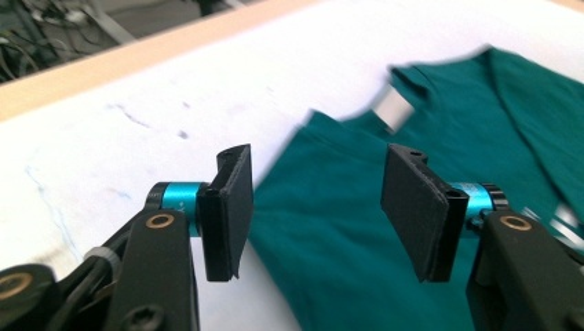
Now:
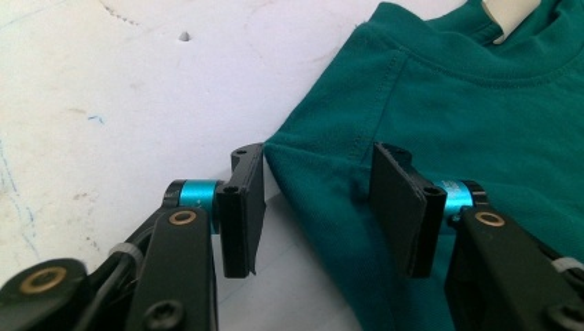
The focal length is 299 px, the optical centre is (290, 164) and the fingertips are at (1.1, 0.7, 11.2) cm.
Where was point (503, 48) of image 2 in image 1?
[392, 138]
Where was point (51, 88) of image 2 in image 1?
[93, 175]
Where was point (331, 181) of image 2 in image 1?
[280, 230]
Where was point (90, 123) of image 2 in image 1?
[120, 198]
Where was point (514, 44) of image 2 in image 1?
[400, 136]
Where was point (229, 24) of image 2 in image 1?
[214, 125]
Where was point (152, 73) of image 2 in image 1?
[161, 162]
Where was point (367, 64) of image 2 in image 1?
[303, 152]
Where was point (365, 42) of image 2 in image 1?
[303, 138]
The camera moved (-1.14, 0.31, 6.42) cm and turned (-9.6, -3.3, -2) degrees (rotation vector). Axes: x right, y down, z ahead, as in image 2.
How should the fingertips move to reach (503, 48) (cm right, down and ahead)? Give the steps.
Match in image 1: (392, 138)
Lens distortion: small
Corrected for the turn = (392, 138) rotated by (9.6, 3.3, 2) degrees = (417, 89)
Disparity in x = 417 - 503 = -86 px
Pixels from centre = 417 - 290 = 127 px
Depth = (focal length × move right - pixels from centre × move ahead) / disparity = (299 × (-1.14) - 127 × 6.42) / (-86) = (-340.86 - 815.34) / (-86) = -1156.2 / (-86) = 13.4 cm
Right of the camera = (x - centre x) × depth / focal length = (503 - 290) × 13.4 / 299 = 9.5 cm
Down from the camera = (y - centre y) × depth / focal length = (48 - 164) × 13.4 / 299 = -5.2 cm
Offset = (right, down, depth) - fingertips = (9.5, -5.2, 13.4) - (1.1, 0.7, 11.2) = (8.4, -5.9, 2.2) cm
Between the fingers? no
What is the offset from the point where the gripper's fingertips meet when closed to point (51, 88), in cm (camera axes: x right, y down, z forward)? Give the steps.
Match in image 1: (93, 175)
Lens distortion: small
Corrected for the turn = (93, 175) rotated by (9.6, 3.3, 2) degrees = (116, 119)
Disparity in x = 116 - 51 = 65 px
Pixels from centre = 116 - 290 = -174 px
Depth = (focal length × move right - pixels from centre × move ahead) / disparity = (299 × (-1.14) - (-174) × 6.42) / 65 = (-340.86 - (-1117.08)) / 65 = 776.22 / 65 = 11.9 cm
Right of the camera = (x - centre x) × depth / focal length = (51 - 290) × 11.9 / 299 = -9.5 cm
Down from the camera = (y - centre y) × depth / focal length = (88 - 164) × 11.9 / 299 = -3.0 cm
Offset = (right, down, depth) - fingertips = (-9.5, -3.0, 11.9) - (1.1, 0.7, 11.2) = (-10.6, -3.7, 0.7) cm
Between the fingers? no
